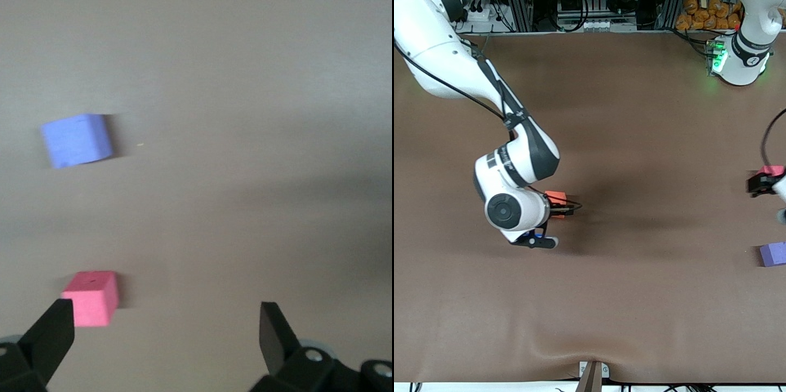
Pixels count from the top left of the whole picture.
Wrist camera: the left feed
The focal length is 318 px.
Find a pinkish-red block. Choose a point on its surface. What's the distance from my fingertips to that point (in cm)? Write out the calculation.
Where the fingertips would meet: at (167, 319), depth ≈ 16.4 cm
Pinkish-red block: at (92, 298), depth ≈ 45.4 cm
Ahead = object depth − fingertip depth = 45.4 − 16.4 = 29.0 cm
Right of the fingertips ≈ -12.6 cm
Down from the fingertips ≈ 8.0 cm
Total distance = √(ahead² + right² + down²) = √(29.0² + (-12.6)² + 8.0²) = 32.6 cm
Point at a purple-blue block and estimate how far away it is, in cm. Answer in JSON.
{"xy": [76, 141], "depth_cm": 39.7}
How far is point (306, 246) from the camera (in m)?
0.48
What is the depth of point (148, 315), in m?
0.53
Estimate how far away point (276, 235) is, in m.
0.48
